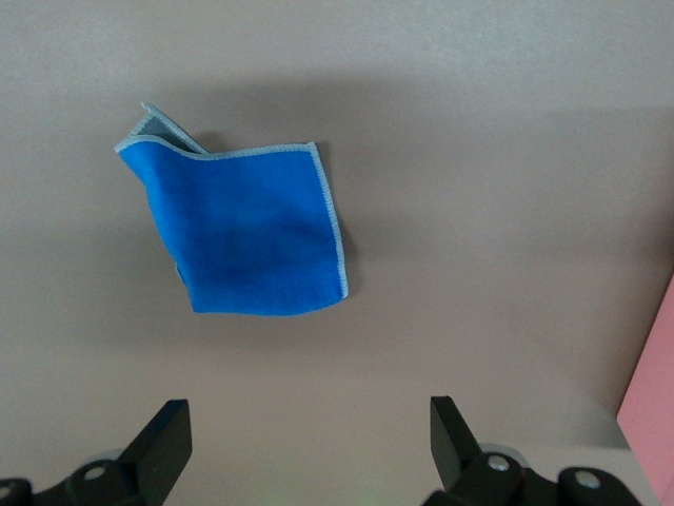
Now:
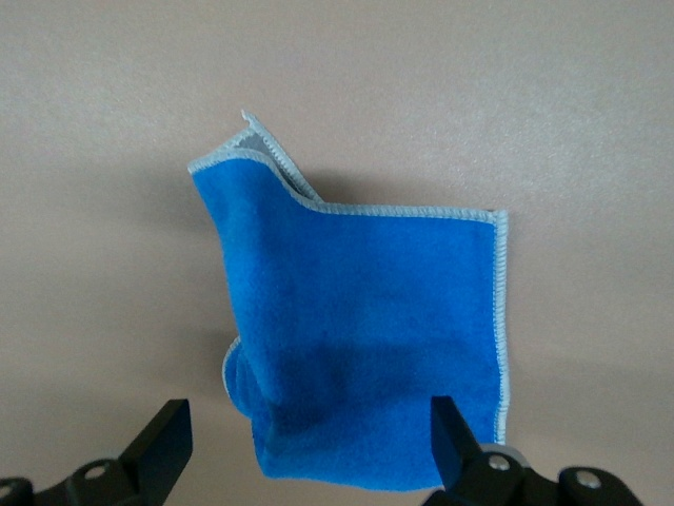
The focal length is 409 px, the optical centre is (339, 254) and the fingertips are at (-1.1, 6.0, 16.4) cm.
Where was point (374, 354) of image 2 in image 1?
[248, 241]
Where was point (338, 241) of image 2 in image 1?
[220, 177]
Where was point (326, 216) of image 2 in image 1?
[211, 162]
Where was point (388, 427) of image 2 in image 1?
[264, 281]
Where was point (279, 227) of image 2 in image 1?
[172, 178]
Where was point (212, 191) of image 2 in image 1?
[131, 162]
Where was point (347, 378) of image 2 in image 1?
[232, 257]
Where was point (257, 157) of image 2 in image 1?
[150, 139]
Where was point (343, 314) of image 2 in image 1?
[228, 221]
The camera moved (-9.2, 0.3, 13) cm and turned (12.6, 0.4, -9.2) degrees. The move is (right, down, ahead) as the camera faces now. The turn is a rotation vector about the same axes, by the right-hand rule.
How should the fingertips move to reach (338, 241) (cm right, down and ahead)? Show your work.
In image 1: (220, 177)
Lens distortion: small
Corrected for the turn = (220, 177) rotated by (-12.6, -0.4, 9.2) degrees = (226, 250)
Shift in x = 226 - 338 = -112 px
Pixels from centre = 226 - 339 = -113 px
Depth = (focal length * move right - pixels from centre * move ahead) / shift = (409 * (-9.2) - (-113) * 13) / (-112) = (-3762.8 - (-1469)) / (-112) = -2293.8 / (-112) = 20.5 cm
Right of the camera = (x - centre x) * depth / focal length = (338 - 339) * 20.5 / 409 = -0.1 cm
Down from the camera = (y - centre y) * depth / focal length = (241 - 254) * 20.5 / 409 = -0.7 cm
From the fingertips = (right, down, depth) - fingertips = (-0.1, -0.7, 20.5) - (-1.1, 6.0, 16.4) = (1.0, -6.7, 4.1) cm
If I closed now, would that point be between the fingertips? no
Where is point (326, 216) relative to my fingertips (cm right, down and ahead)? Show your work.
In image 1: (211, 162)
Lens distortion: small
Corrected for the turn = (211, 162) rotated by (-12.6, -0.4, 9.2) degrees = (221, 234)
Shift in x = 221 - 326 = -105 px
Pixels from centre = 221 - 339 = -118 px
Depth = (focal length * move right - pixels from centre * move ahead) / shift = (409 * (-9.2) - (-118) * 13) / (-105) = (-3762.8 - (-1534)) / (-105) = -2228.8 / (-105) = 21.2 cm
Right of the camera = (x - centre x) * depth / focal length = (326 - 339) * 21.2 / 409 = -0.7 cm
Down from the camera = (y - centre y) * depth / focal length = (216 - 254) * 21.2 / 409 = -2.0 cm
From the fingertips = (right, down, depth) - fingertips = (-0.7, -2.0, 21.2) - (-1.1, 6.0, 16.4) = (0.4, -8.0, 4.8) cm
If I closed now, would that point be between the fingertips? no
